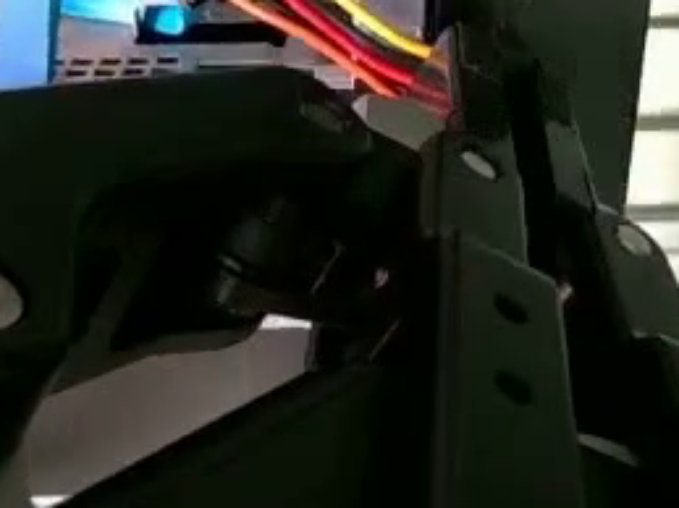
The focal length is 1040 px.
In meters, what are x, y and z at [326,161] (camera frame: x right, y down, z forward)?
(-0.001, -0.010, 0.110)

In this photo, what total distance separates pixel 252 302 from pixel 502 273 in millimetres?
27

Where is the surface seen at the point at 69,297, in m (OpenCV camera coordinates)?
(-0.020, 0.003, 0.078)

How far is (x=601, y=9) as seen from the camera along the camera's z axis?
0.543 ft

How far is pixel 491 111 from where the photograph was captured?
5.43 inches

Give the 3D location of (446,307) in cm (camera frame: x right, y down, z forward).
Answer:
(1.0, 0.5, 9.1)

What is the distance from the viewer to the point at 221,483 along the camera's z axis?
75 mm

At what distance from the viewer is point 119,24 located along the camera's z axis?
10.16 inches

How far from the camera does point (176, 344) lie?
0.108 metres

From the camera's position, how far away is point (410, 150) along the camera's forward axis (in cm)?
12.5

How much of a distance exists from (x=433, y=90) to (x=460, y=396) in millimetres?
78

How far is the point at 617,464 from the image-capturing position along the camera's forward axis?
0.309 feet

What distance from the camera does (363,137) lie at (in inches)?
4.60

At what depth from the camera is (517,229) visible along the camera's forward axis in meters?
0.116

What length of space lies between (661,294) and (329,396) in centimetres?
5.0
